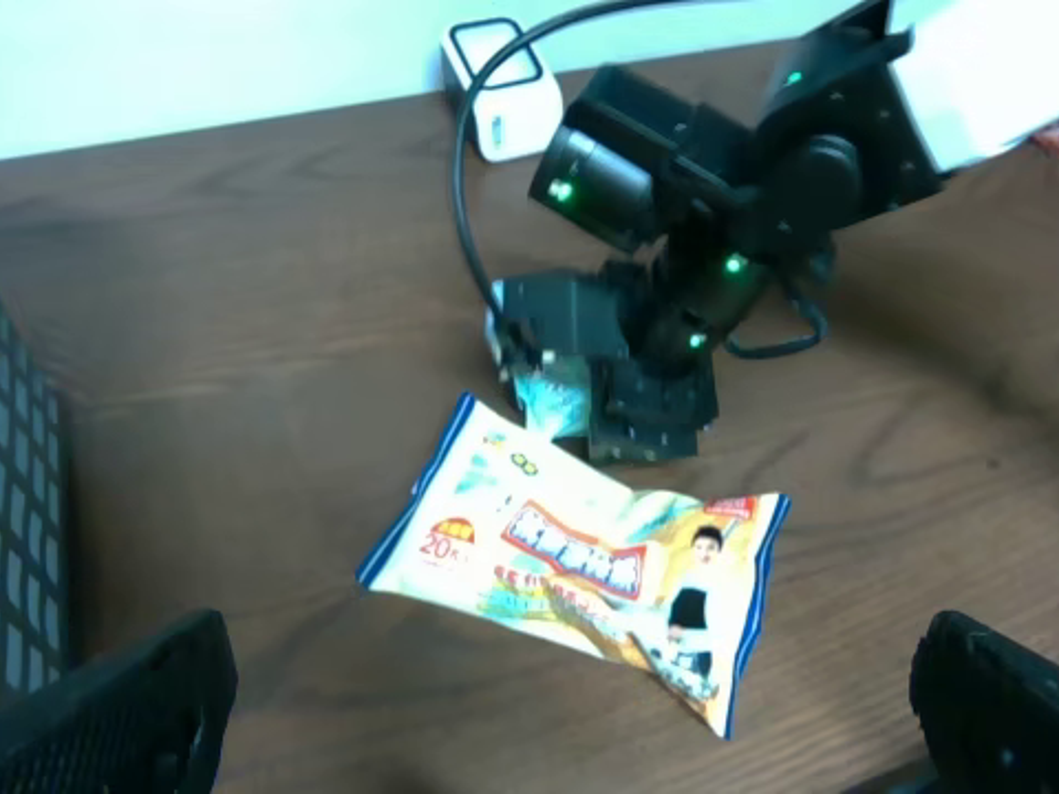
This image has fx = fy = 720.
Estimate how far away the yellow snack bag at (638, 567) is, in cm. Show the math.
Physical size ≈ 21.8 cm
Opposite edges: (422, 478), (761, 619)
Apparent size = √((761 − 422)² + (619 − 478)²) = 367 px
Depth = focal length × physical size ÷ apparent size = 720 × 21.8 ÷ 367 = 42.8 cm
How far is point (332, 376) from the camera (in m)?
0.509
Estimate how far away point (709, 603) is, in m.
0.404
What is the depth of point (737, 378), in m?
0.534
